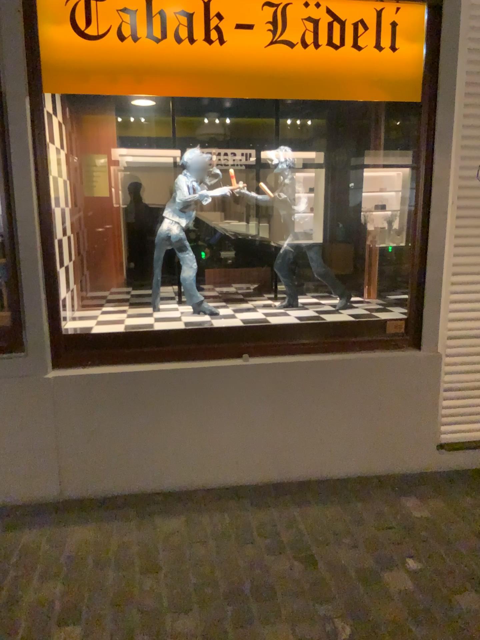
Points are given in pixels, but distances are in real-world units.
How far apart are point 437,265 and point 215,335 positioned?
3.88ft

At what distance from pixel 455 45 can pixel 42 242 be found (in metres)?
2.12

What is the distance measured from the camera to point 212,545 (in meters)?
2.25

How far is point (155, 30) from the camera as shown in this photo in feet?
7.72

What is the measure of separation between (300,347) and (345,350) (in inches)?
9.1

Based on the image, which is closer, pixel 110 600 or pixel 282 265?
pixel 110 600

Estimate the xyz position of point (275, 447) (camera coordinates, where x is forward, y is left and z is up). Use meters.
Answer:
(2.72, -0.18, -0.69)

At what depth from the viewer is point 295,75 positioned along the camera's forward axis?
2492 millimetres

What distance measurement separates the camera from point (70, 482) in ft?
8.40

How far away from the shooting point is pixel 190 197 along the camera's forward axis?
259cm

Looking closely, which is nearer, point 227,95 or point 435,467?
point 227,95

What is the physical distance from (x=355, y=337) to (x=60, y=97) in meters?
1.84

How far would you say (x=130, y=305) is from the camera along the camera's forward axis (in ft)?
10.00

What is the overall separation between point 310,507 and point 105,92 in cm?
213

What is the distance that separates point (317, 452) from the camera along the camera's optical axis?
277 centimetres

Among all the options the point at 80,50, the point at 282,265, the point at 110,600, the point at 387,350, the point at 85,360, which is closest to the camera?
the point at 110,600

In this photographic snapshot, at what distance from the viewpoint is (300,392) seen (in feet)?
8.79

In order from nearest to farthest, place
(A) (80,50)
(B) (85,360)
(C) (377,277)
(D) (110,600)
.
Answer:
(D) (110,600) < (A) (80,50) < (B) (85,360) < (C) (377,277)

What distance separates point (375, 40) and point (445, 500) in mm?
2244

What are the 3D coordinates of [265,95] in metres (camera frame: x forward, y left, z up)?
(2.49, -0.12, 1.02)

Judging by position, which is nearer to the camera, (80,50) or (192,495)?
(80,50)

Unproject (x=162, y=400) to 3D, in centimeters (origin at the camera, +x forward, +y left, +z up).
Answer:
(256, 37, -42)

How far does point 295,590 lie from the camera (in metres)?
2.01
